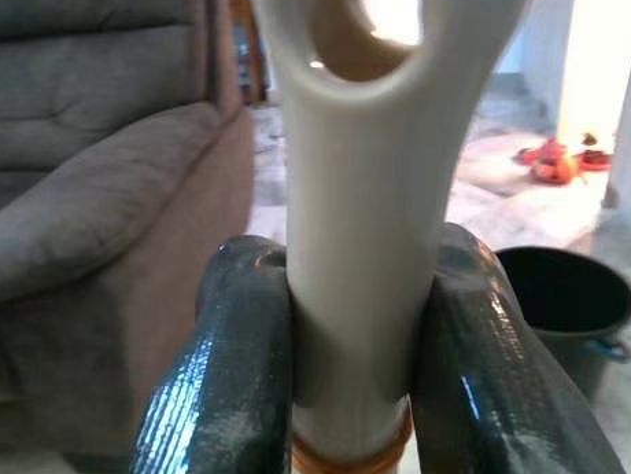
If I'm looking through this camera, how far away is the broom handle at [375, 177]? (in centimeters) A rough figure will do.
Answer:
I'd say 6 centimeters.
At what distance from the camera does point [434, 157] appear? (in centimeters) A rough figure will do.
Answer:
About 6 centimeters.
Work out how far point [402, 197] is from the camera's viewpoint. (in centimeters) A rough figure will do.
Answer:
I'd say 6 centimeters.
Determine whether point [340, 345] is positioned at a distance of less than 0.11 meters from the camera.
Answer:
Yes.
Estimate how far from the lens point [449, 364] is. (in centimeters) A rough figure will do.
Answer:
I'd estimate 7 centimeters.
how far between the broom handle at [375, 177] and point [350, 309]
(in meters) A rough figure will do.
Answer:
Around 0.02 meters.
